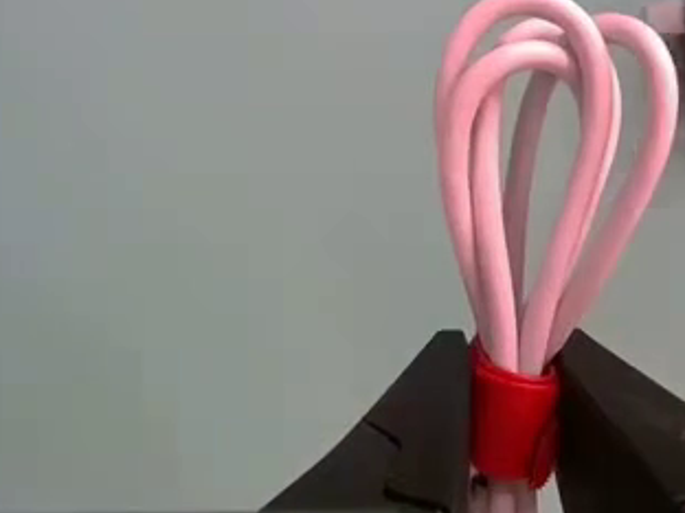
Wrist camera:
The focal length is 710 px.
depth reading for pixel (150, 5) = 10.9in
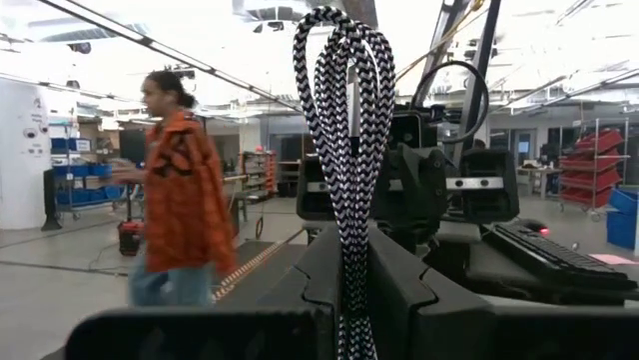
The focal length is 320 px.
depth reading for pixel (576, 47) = 180.7in
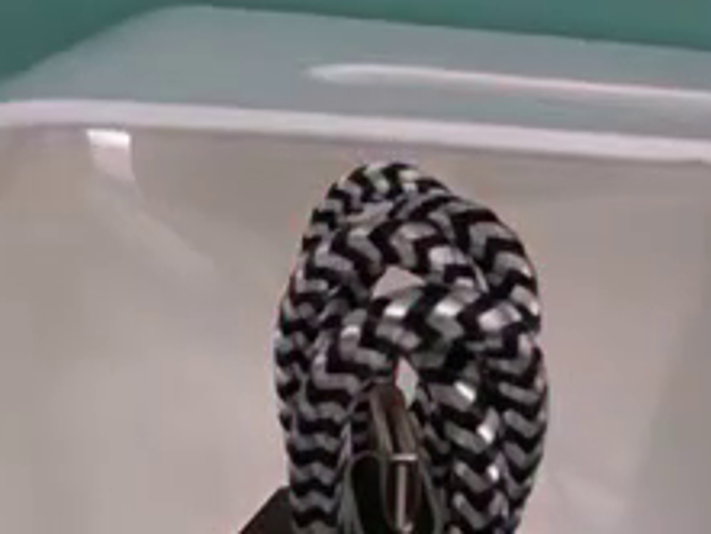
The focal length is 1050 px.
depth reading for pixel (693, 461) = 6.6in
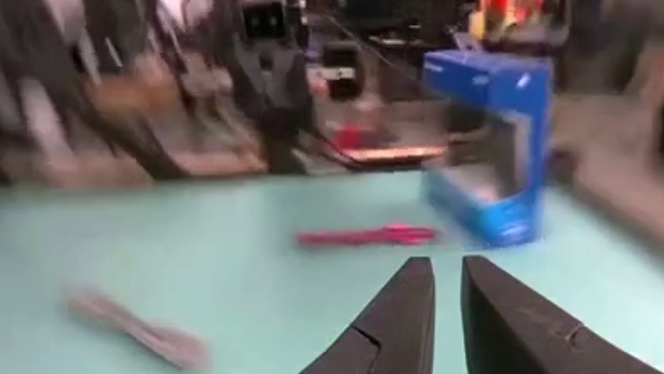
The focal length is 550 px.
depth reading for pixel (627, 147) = 141.3in
